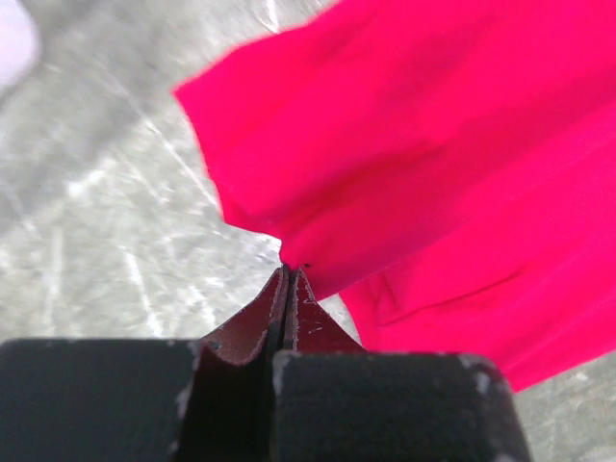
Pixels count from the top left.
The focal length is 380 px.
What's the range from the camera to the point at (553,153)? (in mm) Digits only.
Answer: 165
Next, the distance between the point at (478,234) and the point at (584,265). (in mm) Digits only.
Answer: 60
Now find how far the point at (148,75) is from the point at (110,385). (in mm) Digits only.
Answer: 175
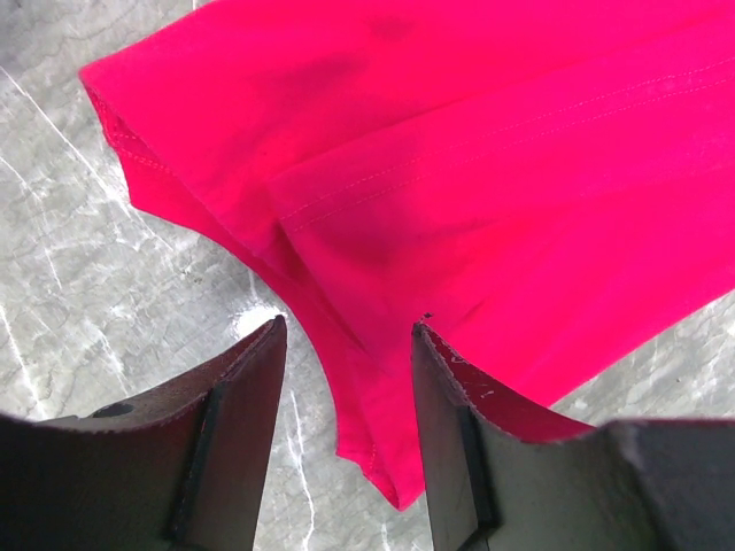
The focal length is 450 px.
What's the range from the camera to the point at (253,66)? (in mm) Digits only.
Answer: 155
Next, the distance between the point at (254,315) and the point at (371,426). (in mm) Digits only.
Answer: 76
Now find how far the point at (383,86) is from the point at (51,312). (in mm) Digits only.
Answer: 161
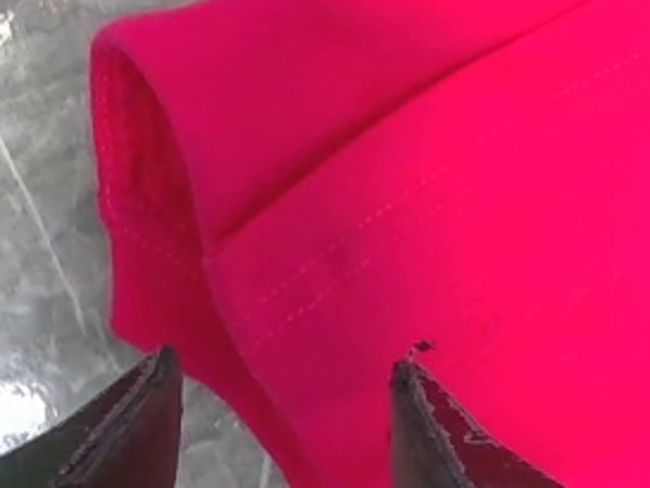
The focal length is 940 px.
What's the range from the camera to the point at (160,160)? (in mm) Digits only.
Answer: 176
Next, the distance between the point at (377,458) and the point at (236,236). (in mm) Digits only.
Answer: 59
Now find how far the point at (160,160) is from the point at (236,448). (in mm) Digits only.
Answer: 69
